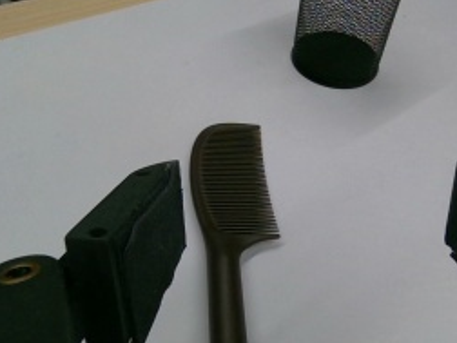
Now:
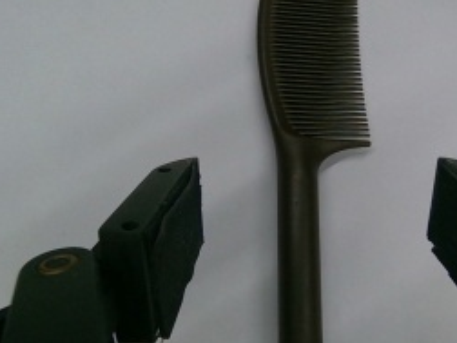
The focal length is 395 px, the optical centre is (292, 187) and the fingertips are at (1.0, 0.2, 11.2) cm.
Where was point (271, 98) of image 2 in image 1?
[200, 209]
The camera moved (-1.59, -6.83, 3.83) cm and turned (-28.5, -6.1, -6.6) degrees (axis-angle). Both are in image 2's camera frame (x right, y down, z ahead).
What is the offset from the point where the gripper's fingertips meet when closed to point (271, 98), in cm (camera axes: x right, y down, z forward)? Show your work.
Same point in image 1: (200, 209)
Lens distortion: small
Corrected for the turn = (200, 209) rotated by (28.5, 6.1, 6.6) degrees = (247, -8)
Disparity in y = -8 − 98 = -106 px
Pixels from centre = -8 − 187 = -195 px
Depth = (focal length × move down − pixels from centre × move ahead) ÷ disparity = (395 × (-6.83) − (-195) × 3.83) ÷ (-106) = (-2697.85 − (-746.85)) ÷ (-106) = -1951 ÷ (-106) = 18.4 cm
Right of the camera = (x − centre x) × depth ÷ focal length = (271 − 292) × 18.4 ÷ 395 = -1.0 cm
Down from the camera = (y − centre y) × depth ÷ focal length = (98 − 187) × 18.4 ÷ 395 = -4.1 cm
From the fingertips = (right, down, depth) − fingertips = (-1.0, -4.1, 18.4) − (1.0, 0.2, 11.2) = (-2.0, -4.3, 7.2) cm
Is that point where the fingertips would close? no
